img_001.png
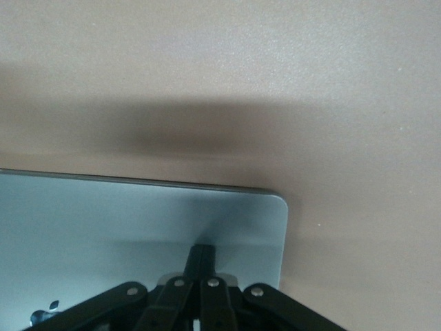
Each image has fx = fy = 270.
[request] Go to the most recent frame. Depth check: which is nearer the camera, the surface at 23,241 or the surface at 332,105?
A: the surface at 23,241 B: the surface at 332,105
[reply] B
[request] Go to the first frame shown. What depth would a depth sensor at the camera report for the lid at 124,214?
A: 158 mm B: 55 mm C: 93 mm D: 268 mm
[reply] A
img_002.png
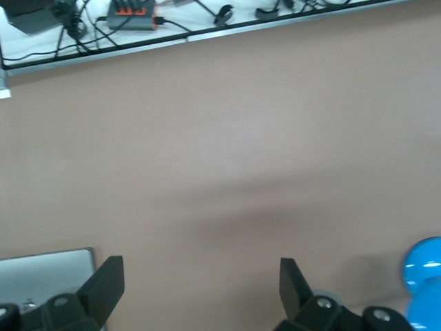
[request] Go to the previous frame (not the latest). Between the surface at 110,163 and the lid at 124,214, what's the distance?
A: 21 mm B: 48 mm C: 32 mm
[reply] C
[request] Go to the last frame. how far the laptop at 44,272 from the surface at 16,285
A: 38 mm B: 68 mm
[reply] B
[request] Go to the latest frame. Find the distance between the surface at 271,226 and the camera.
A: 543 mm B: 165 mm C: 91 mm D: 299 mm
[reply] A
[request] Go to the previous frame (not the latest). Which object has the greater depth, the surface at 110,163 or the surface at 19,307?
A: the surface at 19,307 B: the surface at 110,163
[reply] A
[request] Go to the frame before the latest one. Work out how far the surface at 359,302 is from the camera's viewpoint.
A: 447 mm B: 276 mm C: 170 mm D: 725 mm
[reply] C
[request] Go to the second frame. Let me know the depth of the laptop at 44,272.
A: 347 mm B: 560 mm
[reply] B
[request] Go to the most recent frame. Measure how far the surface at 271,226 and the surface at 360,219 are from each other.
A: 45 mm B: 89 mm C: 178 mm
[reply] C
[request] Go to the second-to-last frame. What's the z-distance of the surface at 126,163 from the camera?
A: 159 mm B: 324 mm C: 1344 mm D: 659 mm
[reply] A
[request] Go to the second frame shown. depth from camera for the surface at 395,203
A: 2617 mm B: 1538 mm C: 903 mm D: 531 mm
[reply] D
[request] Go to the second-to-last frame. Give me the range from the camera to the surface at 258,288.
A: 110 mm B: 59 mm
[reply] A
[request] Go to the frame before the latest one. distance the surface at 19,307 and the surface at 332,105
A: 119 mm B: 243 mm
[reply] B
